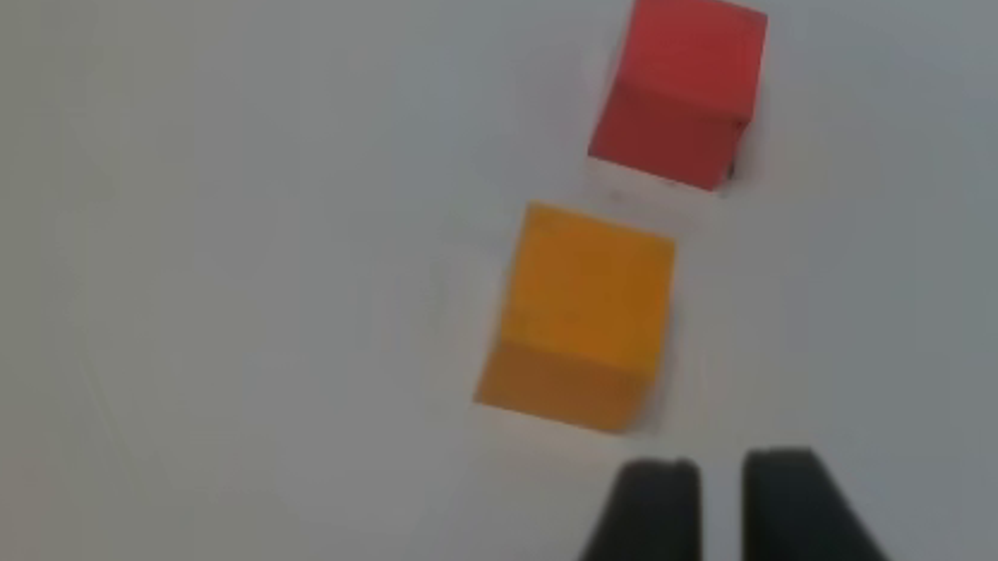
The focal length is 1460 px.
Is the small orange matte cube at column 588, row 293 beyond where the jaws end up after a 500 millimeters advance along their pointing direction? Write 1 for yes and 0 for no.
=> 0
How far ahead of the fingertips, along the approach axis, is the red block (mm)?
=> 279 millimeters
left or right of the gripper, the small orange matte cube at column 588, row 293?
=> Left
